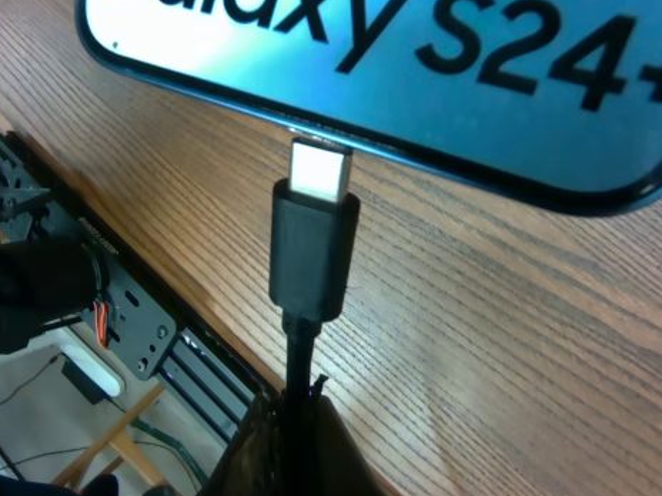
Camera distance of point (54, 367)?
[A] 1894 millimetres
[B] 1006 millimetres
A
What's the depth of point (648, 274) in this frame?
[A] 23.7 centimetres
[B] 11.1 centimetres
A
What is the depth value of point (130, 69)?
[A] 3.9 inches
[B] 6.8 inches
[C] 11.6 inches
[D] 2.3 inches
D
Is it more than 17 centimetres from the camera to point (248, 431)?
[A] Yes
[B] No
B
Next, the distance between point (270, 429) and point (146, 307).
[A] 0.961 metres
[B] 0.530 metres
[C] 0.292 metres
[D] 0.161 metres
C
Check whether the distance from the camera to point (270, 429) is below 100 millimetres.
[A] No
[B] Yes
B
